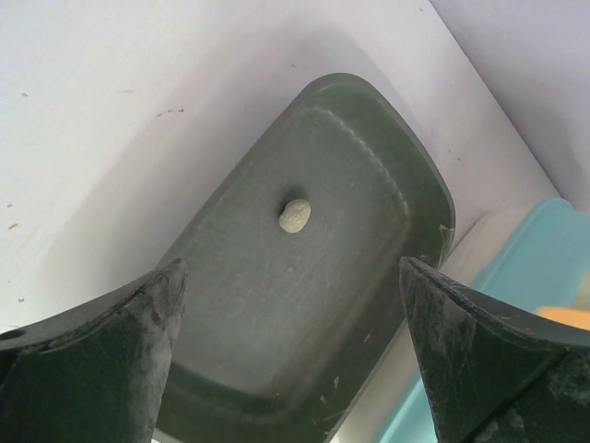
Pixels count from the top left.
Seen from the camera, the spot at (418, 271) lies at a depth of 12.7 cm.
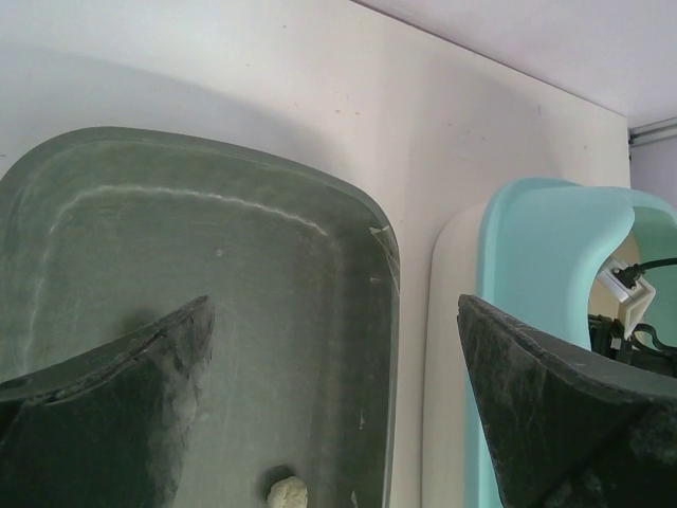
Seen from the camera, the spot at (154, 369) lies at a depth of 10.1 cm.
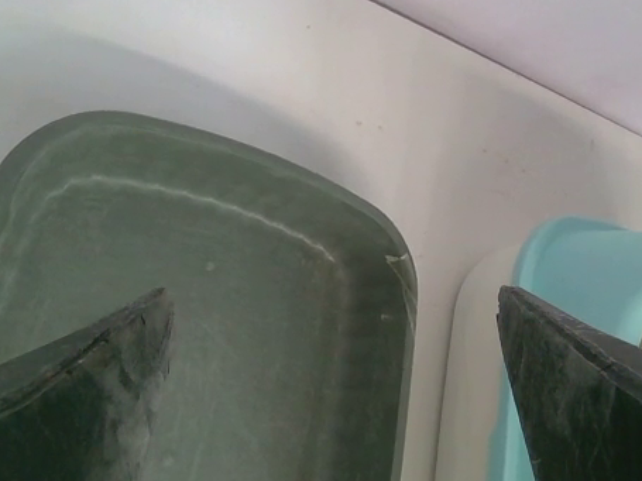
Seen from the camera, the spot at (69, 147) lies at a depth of 27.3 cm.
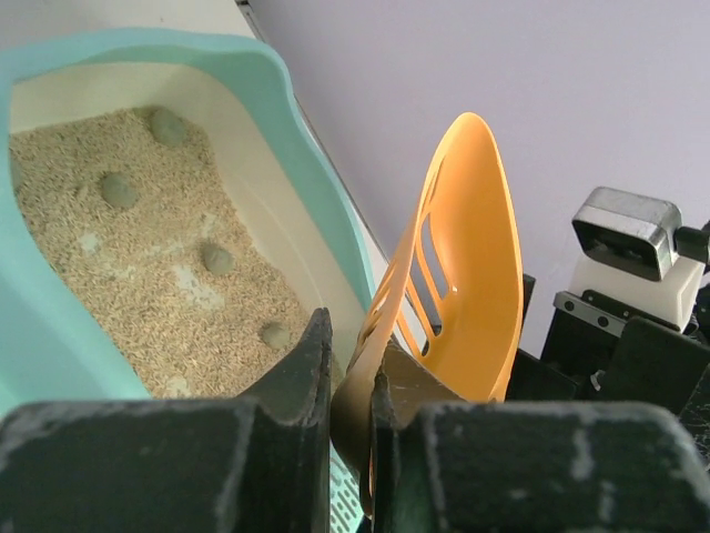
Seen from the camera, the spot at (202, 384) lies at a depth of 42.2 cm.
